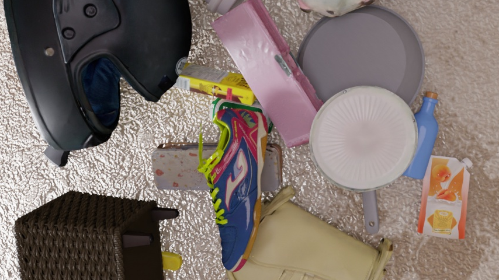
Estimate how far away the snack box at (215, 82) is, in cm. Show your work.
Edges: (176, 79), (256, 99)
Actual size ≈ 13.4 cm
Size in pixels = √((256 - 176)² + (99 - 79)²) = 82 px
Focal length ≈ 540 px
Distance = focal length · actual size / size in pixels = 540 · 13.4 / 82 = 88.2 cm
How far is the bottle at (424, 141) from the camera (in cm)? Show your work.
Edges: (431, 91), (415, 178)
Actual size ≈ 13.4 cm
Size in pixels = √((431 - 415)² + (178 - 91)²) = 88 px
Distance = focal length · actual size / size in pixels = 540 · 13.4 / 88 = 82.2 cm
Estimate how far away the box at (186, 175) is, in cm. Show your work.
Edges: (152, 166), (281, 168)
Actual size ≈ 21.6 cm
Size in pixels = √((281 - 152)² + (168 - 166)²) = 129 px
Distance = focal length · actual size / size in pixels = 540 · 21.6 / 129 = 90.4 cm
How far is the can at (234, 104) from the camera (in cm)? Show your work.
Edges: (211, 108), (272, 123)
Actual size ≈ 10.3 cm
Size in pixels = √((272 - 211)² + (123 - 108)²) = 63 px
Distance = focal length · actual size / size in pixels = 540 · 10.3 / 63 = 88.3 cm
